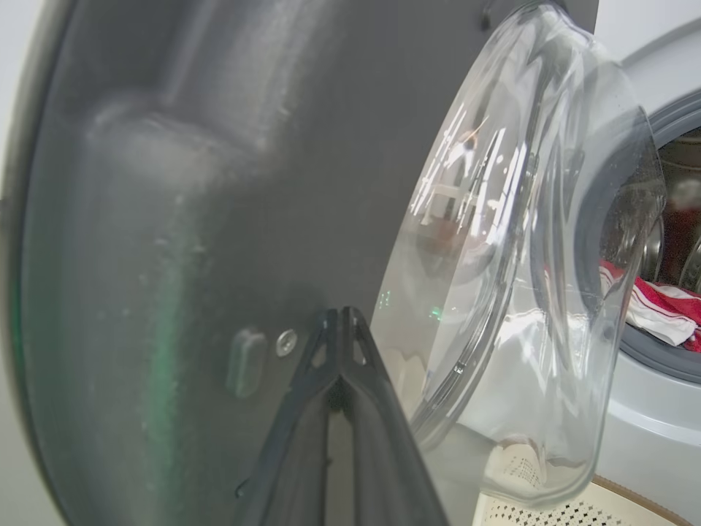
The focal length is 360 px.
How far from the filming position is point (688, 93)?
11.94 inches

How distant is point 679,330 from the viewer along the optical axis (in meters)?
0.411

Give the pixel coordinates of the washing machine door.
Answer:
(175,219)

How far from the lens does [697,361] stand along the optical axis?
38.8cm

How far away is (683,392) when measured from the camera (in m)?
0.400

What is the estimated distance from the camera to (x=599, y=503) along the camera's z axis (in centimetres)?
45.2

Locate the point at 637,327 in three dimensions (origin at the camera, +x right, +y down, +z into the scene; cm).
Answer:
(35.0, 7.9, 42.5)

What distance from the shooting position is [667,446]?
1.374 feet

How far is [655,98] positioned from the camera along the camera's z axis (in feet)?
1.033

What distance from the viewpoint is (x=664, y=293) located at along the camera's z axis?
440 millimetres

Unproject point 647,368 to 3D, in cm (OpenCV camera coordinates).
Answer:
(35.6, 12.7, 41.6)
